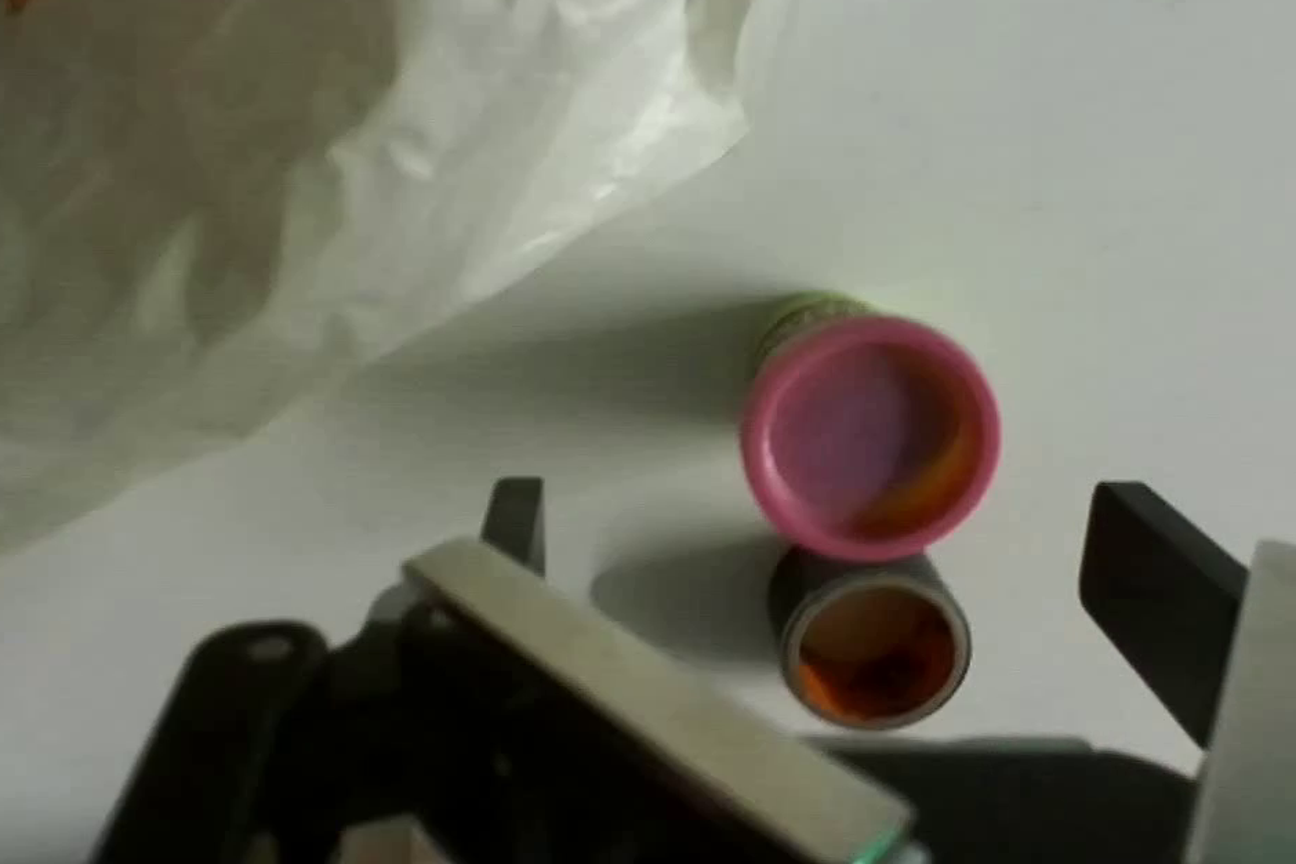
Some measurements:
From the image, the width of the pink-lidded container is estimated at 2 inches.
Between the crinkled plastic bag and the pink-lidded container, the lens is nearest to the crinkled plastic bag.
